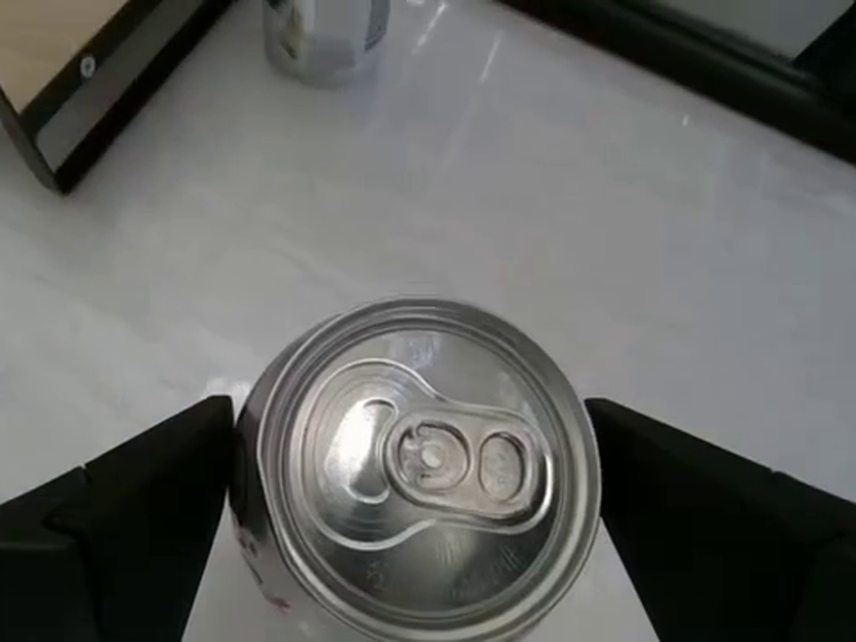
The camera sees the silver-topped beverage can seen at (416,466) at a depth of 0.09 meters.
